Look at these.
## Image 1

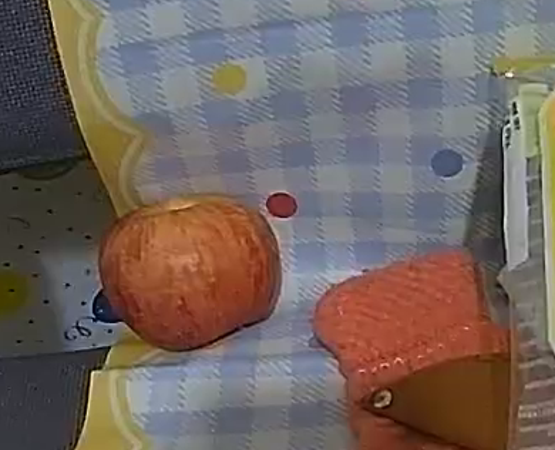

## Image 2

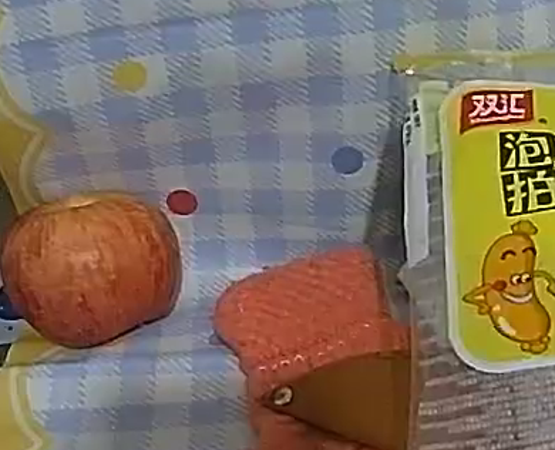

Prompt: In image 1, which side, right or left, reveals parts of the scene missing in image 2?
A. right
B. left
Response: B.

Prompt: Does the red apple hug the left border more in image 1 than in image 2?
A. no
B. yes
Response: A.

